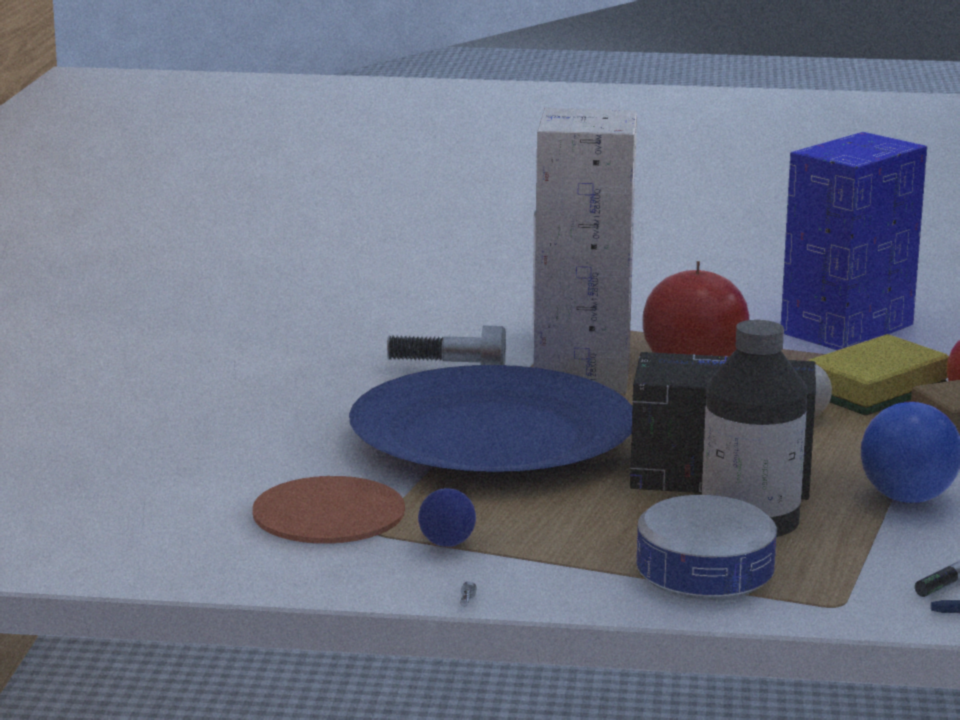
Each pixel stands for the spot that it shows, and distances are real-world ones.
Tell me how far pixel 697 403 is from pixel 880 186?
1.168 ft

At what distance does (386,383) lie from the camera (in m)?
1.590

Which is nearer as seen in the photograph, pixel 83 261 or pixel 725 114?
pixel 83 261

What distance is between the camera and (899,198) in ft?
5.642

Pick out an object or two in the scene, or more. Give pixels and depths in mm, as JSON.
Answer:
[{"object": "sponge", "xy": [880, 372], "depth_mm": 1596}, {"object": "bottle", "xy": [757, 426], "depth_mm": 1358}]

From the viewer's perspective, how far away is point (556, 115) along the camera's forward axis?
1.606 meters

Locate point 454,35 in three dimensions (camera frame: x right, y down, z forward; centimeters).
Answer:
(-7.1, -90.8, 604.9)

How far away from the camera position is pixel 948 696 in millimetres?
2581

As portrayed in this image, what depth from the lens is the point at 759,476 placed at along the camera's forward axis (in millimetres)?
1370

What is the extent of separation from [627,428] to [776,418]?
0.175m

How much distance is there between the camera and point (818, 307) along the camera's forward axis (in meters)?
1.725

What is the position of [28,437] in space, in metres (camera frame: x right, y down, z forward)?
(-0.322, 0.055, 1.544)

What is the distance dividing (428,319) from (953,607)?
624mm

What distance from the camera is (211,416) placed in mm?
1584

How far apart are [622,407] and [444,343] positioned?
0.174 m

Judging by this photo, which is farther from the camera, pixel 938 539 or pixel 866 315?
pixel 866 315

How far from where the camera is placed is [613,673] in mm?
2630

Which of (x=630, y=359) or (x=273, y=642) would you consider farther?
(x=630, y=359)
